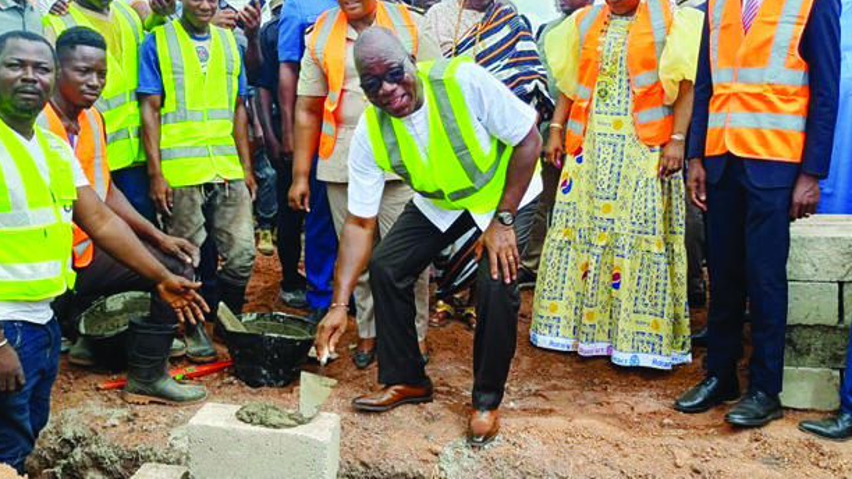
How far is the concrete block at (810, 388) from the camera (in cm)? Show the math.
Edges: (782, 389), (840, 389)
Actual size ~ 25.2 cm
Apparent size = 840 - 782 = 58 px
Focal length ~ 860 px
Distance from the camera = focal length * actual size / apparent size = 860 * 25.2 / 58 = 373.7 cm
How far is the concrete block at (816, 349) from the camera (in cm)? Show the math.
Edges: (785, 344), (847, 347)
Actual size ~ 27.4 cm
Apparent size = sqrt((847 - 785)**2 + (347 - 344)**2) = 62 px
Distance from the camera = focal length * actual size / apparent size = 860 * 27.4 / 62 = 380.1 cm
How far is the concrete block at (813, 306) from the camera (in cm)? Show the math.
Edges: (787, 303), (840, 302)
Actual size ~ 23.0 cm
Apparent size = sqrt((840 - 787)**2 + (303 - 302)**2) = 53 px
Distance from the camera = focal length * actual size / apparent size = 860 * 23.0 / 53 = 373.2 cm
